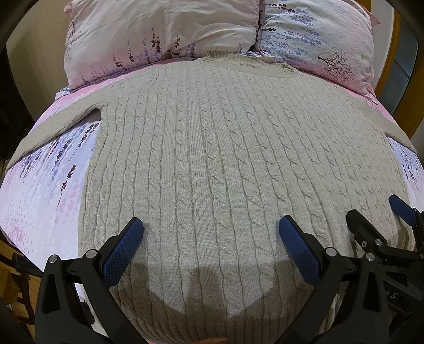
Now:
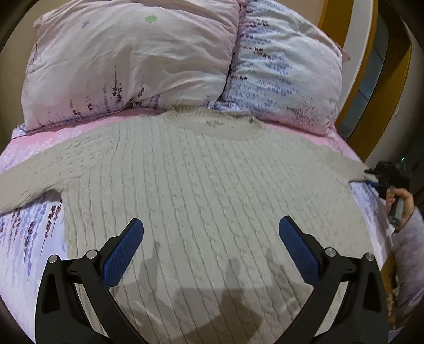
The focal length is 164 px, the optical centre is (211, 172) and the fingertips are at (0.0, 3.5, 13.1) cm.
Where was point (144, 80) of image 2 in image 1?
[179, 32]
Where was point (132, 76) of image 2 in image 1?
[168, 30]
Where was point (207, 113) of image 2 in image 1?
[240, 58]
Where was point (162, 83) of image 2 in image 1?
[196, 33]
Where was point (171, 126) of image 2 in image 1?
[206, 65]
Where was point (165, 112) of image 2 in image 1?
[201, 58]
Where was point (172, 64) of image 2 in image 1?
[203, 18]
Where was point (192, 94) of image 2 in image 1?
[225, 41]
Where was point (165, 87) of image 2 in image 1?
[199, 36]
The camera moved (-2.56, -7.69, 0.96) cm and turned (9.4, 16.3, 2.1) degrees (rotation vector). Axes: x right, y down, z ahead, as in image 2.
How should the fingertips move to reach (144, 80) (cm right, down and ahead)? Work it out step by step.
In image 1: (179, 32)
Lens distortion: too large to triangulate
Depth by eye: about 23.9 cm
Right of the camera: about -11.9 cm
Down from the camera: about -16.3 cm
Offset = (right, down, depth) - fingertips = (-11.9, -16.3, 23.9) - (0.0, 3.5, 13.1) = (-11.9, -19.8, 10.8) cm
Between the fingers? no
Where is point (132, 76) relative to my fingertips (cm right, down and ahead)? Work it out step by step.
In image 1: (168, 30)
Lens distortion: noticeable, but triangulation still works here
Without the rotation = (168, 30) rotated by (-9.4, -16.3, -2.1) degrees = (117, 61)
Parallax in x = 117 - 132 = -15 px
Pixels from centre = 117 - 211 = -94 px
Depth = (focal length * move right - pixels from centre * move ahead) / parallax = (164 * (-2.56) - (-94) * 0.96) / (-15) = (-419.84 - (-90.24)) / (-15) = -329.6 / (-15) = 22.0 cm
Right of the camera: about -13.4 cm
Down from the camera: about -16.4 cm
Offset = (right, down, depth) - fingertips = (-13.4, -16.4, 22.0) - (0.0, 3.5, 13.1) = (-13.4, -19.9, 8.9) cm
Between the fingers? no
